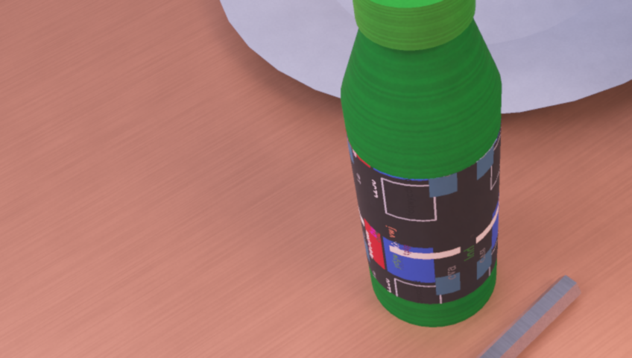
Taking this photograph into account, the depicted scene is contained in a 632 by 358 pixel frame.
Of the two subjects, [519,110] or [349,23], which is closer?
[519,110]

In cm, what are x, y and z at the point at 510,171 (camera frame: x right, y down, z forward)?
(7.3, -0.3, 33.6)

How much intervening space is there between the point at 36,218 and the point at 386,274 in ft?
0.49

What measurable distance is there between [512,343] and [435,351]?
26mm

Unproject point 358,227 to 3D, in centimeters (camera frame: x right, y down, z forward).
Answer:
(1.6, 1.8, 32.9)

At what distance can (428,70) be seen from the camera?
0.715 feet

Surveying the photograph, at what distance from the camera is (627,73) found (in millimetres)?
340

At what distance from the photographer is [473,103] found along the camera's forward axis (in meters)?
0.23

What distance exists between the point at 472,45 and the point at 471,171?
37 mm

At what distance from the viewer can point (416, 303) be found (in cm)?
28.9

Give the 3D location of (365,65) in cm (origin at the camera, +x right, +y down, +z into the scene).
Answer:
(1.3, -2.9, 22.5)

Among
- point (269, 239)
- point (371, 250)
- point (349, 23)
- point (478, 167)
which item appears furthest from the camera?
point (349, 23)

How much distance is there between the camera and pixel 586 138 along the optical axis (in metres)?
0.34

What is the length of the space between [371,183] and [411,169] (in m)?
0.02

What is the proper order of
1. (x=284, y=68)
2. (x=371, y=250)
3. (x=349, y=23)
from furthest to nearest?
(x=349, y=23), (x=284, y=68), (x=371, y=250)

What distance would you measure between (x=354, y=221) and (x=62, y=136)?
13.7 cm

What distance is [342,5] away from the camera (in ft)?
1.33

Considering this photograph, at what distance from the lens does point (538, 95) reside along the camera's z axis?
34.0 centimetres

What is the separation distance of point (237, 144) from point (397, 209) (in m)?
0.13

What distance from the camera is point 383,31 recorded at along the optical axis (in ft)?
0.69

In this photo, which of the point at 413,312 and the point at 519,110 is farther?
the point at 519,110

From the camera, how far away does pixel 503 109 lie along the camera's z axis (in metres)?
0.34

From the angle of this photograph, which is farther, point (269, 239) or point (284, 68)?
point (284, 68)
